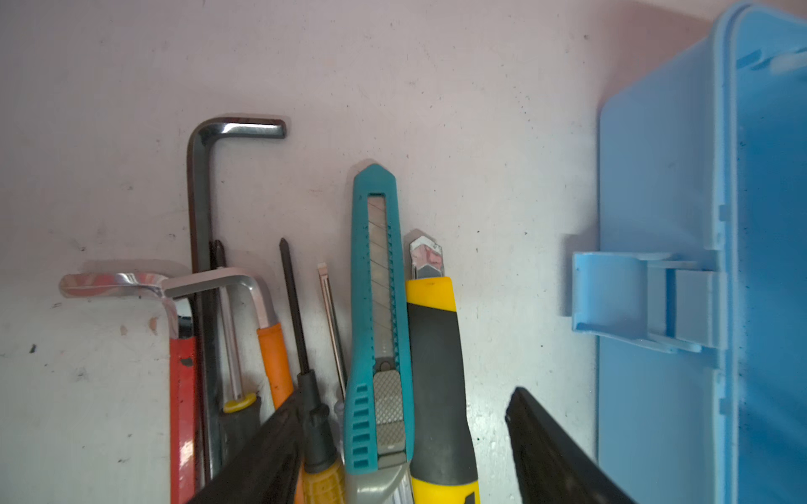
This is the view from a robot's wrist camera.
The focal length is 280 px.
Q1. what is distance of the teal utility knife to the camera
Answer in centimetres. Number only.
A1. 13.7

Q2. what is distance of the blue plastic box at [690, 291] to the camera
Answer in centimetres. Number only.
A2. 13.2

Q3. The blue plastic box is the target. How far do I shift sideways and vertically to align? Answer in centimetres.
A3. right by 13.4, then up by 1.1

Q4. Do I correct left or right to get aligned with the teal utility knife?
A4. left

